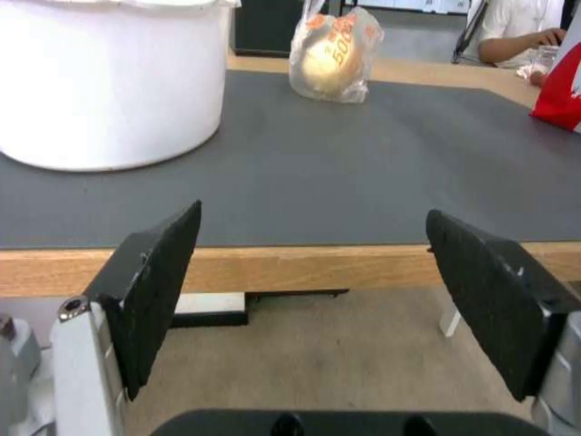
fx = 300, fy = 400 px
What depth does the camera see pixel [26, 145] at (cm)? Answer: 23 cm
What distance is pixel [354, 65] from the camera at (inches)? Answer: 16 in
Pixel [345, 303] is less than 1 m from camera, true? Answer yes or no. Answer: no
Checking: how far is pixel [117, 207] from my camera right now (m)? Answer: 0.21 m
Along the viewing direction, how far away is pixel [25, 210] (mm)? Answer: 201 mm
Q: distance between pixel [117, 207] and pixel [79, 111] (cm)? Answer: 6 cm
